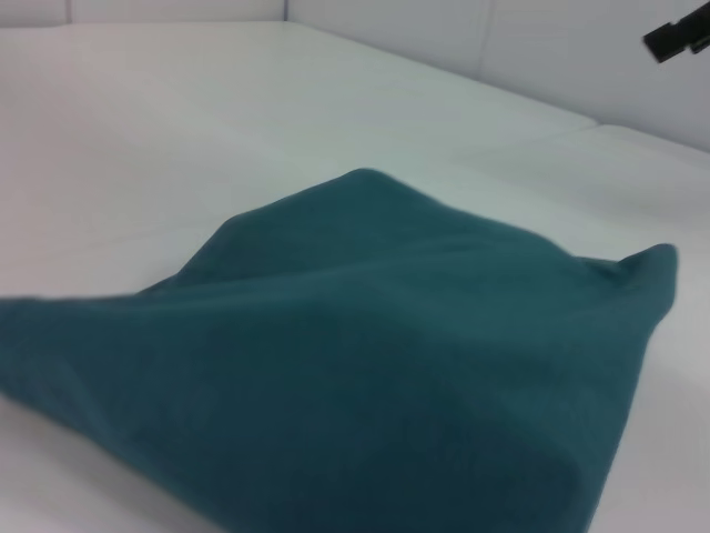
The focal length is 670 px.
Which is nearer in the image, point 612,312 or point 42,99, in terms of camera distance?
point 612,312

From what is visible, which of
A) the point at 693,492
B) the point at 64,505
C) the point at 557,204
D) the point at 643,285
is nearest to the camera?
the point at 64,505

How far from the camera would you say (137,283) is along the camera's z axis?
14.23 inches

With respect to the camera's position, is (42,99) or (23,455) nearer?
(23,455)

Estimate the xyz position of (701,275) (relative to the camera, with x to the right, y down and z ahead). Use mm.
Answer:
(240, 3, 464)

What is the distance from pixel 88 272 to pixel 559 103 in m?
0.688

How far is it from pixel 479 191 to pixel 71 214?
312mm

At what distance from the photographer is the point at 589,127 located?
799mm

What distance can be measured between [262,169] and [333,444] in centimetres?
32.8

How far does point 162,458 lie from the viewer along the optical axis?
0.251 metres

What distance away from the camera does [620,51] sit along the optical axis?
807mm

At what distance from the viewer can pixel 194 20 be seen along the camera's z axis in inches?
40.39

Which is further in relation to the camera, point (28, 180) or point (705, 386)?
point (28, 180)

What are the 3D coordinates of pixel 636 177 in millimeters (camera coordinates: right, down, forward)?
(274, -90, 648)

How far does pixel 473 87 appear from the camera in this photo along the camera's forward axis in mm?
906

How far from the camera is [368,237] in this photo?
1.449 ft

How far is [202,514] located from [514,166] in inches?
18.98

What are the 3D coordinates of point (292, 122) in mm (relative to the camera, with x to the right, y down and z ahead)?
(-54, -144, 656)

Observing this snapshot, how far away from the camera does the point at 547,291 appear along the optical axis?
403 mm

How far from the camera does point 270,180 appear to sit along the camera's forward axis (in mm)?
517

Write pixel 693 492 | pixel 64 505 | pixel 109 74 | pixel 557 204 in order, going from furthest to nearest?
pixel 109 74 → pixel 557 204 → pixel 693 492 → pixel 64 505

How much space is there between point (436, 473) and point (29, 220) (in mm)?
299

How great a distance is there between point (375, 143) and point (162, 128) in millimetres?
191
